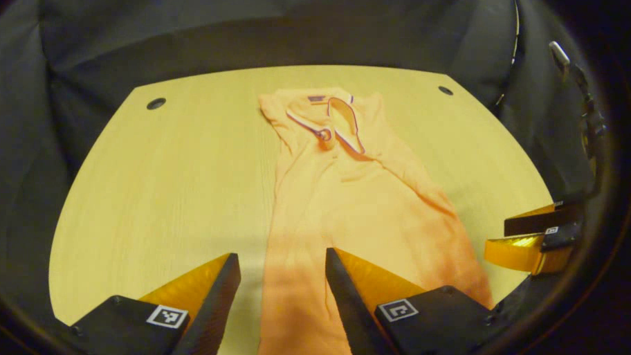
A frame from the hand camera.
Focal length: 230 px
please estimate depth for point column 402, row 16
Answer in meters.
About 0.485m
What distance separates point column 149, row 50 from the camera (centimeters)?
About 40.1cm
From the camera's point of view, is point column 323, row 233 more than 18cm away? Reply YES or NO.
YES
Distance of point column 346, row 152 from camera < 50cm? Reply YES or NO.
YES
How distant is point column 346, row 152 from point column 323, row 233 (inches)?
About 6.6in
